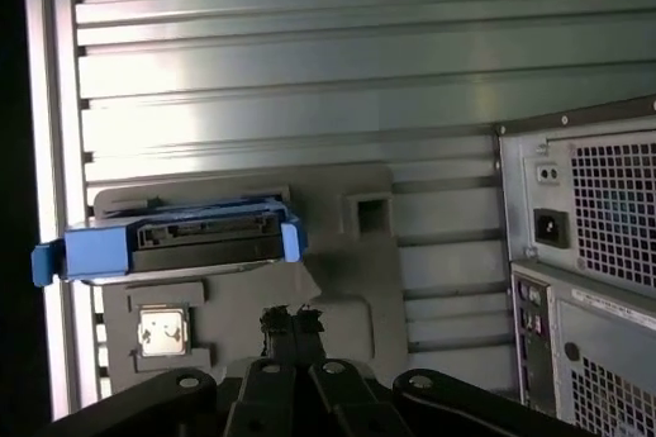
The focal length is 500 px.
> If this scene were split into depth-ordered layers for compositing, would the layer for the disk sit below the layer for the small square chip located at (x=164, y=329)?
no
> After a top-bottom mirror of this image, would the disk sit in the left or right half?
left
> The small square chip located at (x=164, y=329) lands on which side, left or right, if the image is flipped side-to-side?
right
